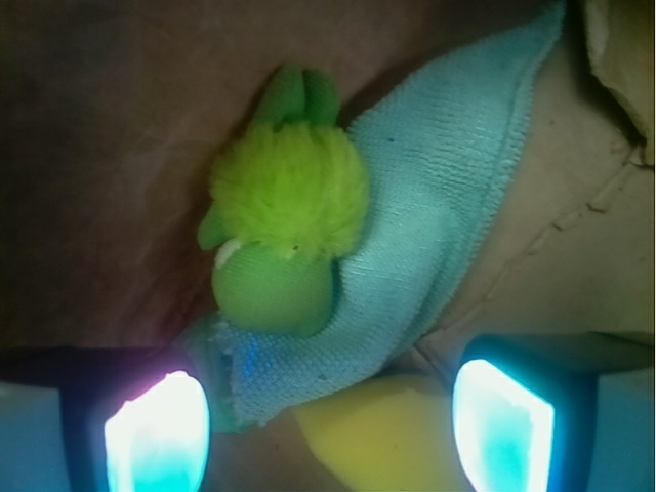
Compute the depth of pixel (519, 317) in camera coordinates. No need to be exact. The camera is 11 cm from pixel (519, 317).
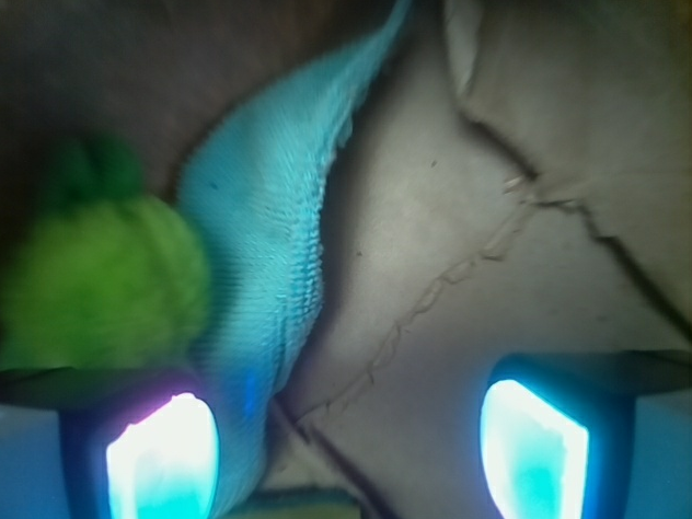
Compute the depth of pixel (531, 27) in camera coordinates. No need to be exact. The camera is 10 cm from pixel (531, 27).
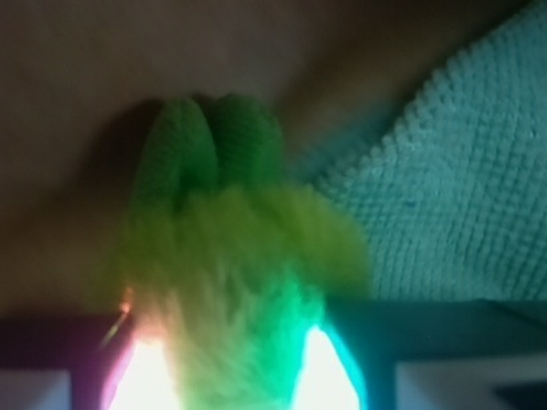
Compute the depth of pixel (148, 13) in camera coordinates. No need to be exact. The camera is 8 cm from pixel (148, 13).
